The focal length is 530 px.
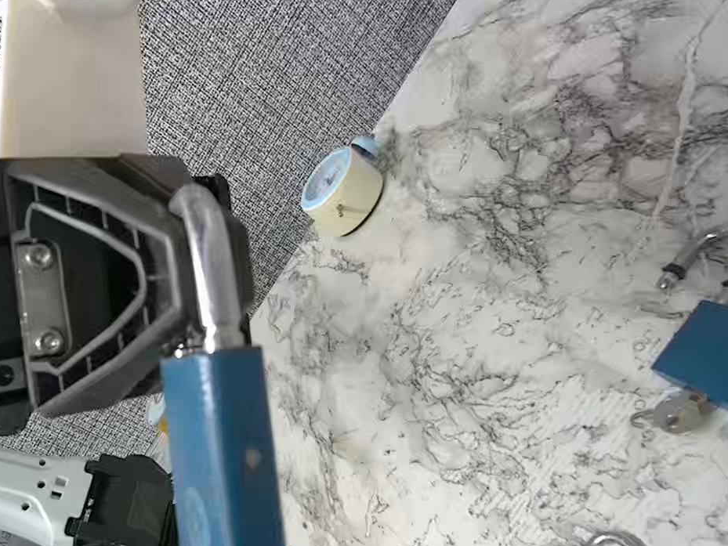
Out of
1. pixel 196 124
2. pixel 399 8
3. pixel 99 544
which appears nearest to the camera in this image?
pixel 99 544

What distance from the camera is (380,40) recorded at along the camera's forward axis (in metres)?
0.750

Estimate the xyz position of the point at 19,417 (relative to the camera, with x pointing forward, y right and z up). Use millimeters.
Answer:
(149, -112, -44)

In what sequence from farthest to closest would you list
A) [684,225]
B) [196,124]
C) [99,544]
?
[196,124] > [99,544] > [684,225]

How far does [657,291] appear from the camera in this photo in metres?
0.326

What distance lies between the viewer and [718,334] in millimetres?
279

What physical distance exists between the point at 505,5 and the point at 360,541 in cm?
51.7

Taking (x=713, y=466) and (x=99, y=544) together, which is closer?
(x=713, y=466)

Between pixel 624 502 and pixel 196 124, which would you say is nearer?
pixel 624 502

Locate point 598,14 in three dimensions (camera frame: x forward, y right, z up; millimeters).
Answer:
(486, 179, 194)

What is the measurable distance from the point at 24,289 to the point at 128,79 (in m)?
0.072

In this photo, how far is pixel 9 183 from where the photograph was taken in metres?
0.124

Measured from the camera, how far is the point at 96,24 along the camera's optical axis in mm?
143

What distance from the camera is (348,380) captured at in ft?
1.565

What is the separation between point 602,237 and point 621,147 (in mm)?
67

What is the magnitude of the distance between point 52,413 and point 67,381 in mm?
14

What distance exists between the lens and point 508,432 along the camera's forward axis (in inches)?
13.45

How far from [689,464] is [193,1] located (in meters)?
0.636

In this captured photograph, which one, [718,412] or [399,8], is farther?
[399,8]

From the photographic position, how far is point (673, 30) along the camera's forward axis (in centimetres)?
41.7

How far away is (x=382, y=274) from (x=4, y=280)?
40.8 cm

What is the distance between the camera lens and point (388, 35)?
75.4 cm

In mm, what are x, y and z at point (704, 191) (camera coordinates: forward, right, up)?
(339, 179, 40)
